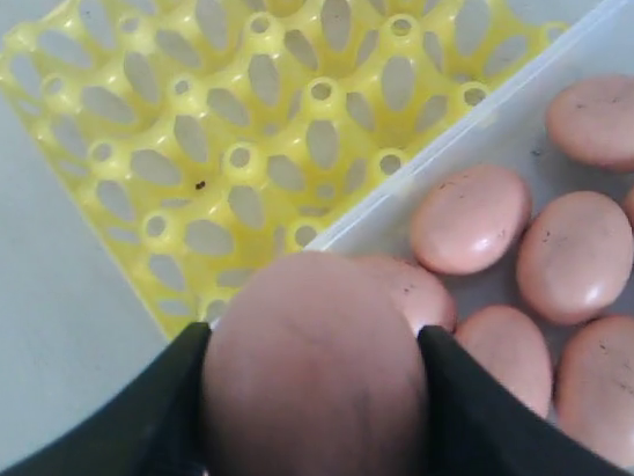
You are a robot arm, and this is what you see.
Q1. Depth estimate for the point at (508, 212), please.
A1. The point at (508, 212) sits about 24.2 centimetres away.

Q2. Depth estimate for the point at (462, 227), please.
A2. The point at (462, 227) sits about 24.0 centimetres away.

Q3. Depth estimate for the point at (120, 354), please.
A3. The point at (120, 354) sits about 29.8 centimetres away.

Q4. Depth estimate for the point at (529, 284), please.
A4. The point at (529, 284) sits about 24.0 centimetres away.

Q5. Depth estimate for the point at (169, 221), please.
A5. The point at (169, 221) sits about 25.7 centimetres away.

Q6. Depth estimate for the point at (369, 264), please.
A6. The point at (369, 264) sits about 24.8 centimetres away.

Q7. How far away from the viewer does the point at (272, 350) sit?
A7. The depth is 9.4 centimetres.

